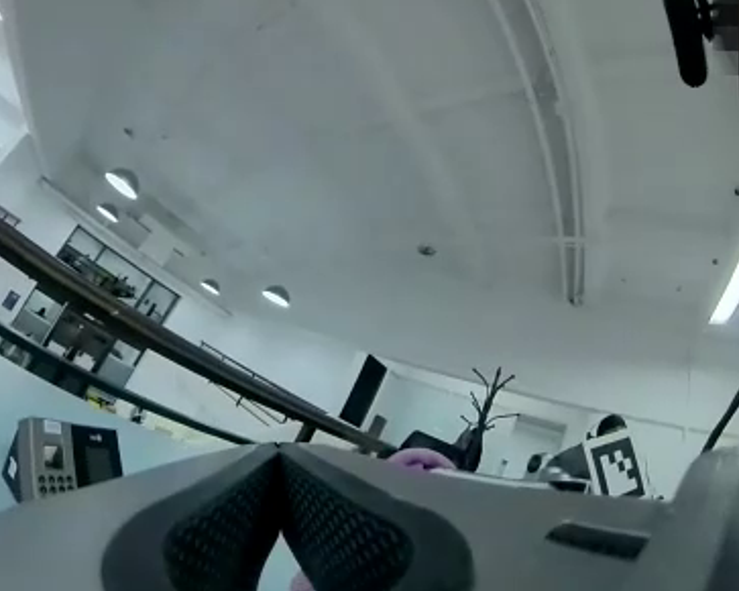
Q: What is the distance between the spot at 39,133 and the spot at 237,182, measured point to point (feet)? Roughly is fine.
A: Best guess: 10 feet.
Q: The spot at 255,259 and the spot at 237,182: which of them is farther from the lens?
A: That would be the spot at 255,259.
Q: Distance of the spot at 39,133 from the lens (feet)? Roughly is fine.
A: Roughly 7 feet.
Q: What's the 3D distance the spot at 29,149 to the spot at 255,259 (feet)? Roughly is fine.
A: My estimate is 13 feet.
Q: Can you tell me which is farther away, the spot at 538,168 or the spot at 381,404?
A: Probably the spot at 381,404.
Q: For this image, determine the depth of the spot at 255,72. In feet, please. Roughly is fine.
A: Maybe 7 feet.
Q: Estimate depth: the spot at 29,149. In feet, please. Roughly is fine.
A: Close to 8 feet.
